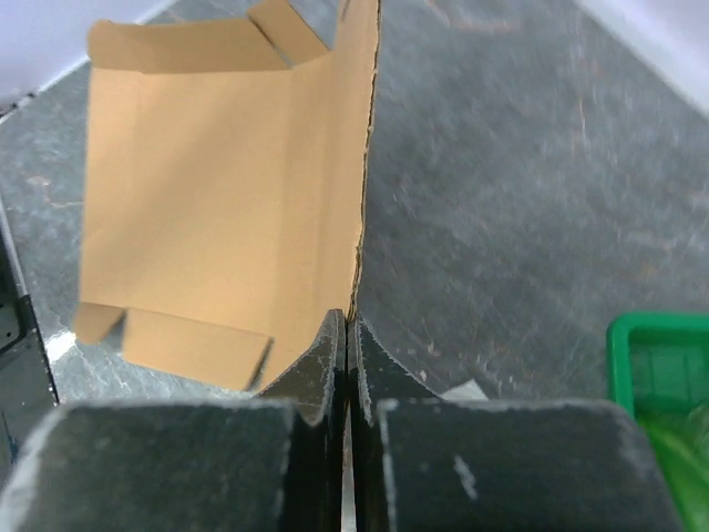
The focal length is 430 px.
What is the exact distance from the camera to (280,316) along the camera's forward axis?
0.408 m

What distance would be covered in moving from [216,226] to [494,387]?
0.299 metres

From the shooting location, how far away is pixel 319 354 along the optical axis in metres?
0.105

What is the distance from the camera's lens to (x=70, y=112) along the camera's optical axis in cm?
58.4

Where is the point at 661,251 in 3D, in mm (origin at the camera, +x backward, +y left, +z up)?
(-373, -270, 14)

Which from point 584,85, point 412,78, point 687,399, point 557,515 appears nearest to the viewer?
point 557,515

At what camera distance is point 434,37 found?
1.591 ft

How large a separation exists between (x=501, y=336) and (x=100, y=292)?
41.6cm

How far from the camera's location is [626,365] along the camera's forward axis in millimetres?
301

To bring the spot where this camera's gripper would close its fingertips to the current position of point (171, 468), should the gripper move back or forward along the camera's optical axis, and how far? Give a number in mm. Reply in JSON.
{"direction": "back", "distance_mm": 118}

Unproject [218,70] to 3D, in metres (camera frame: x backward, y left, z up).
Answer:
(-0.415, 0.129, 0.189)

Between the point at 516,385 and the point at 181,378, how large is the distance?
0.323 meters

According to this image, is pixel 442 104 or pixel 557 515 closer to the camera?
pixel 557 515

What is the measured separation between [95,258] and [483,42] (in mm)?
480

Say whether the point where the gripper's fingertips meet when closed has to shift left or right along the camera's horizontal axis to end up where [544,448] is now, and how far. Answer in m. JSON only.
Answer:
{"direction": "right", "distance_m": 0.016}

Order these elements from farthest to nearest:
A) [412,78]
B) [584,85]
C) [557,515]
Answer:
1. [412,78]
2. [584,85]
3. [557,515]

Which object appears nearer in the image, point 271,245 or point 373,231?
point 271,245

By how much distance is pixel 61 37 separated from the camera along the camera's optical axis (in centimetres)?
62.9

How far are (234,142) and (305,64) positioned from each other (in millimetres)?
100

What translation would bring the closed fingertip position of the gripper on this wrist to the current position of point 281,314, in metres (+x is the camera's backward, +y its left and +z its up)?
(-0.257, 0.064, -0.026)

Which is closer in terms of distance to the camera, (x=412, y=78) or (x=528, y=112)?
(x=528, y=112)

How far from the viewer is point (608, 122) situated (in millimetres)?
414

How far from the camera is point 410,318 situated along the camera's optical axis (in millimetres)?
406

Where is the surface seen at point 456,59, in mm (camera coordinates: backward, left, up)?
(-471, -114, 227)

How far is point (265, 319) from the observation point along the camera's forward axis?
1.363 ft

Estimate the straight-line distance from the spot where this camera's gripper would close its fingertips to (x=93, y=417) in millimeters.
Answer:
117

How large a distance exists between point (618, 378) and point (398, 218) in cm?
23.2
